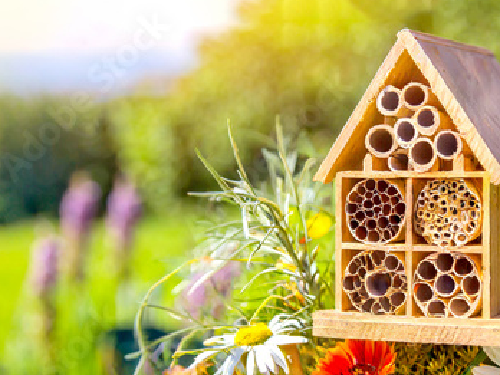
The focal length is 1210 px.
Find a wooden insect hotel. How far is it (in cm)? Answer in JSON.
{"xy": [440, 201], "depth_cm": 95.8}
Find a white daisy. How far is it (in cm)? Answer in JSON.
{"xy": [253, 348], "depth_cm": 98.4}
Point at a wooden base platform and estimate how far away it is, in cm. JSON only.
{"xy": [433, 328], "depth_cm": 93.4}
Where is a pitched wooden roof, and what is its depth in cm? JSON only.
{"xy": [464, 104], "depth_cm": 95.2}
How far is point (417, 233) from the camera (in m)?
0.96
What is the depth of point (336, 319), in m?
0.97
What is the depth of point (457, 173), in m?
0.94
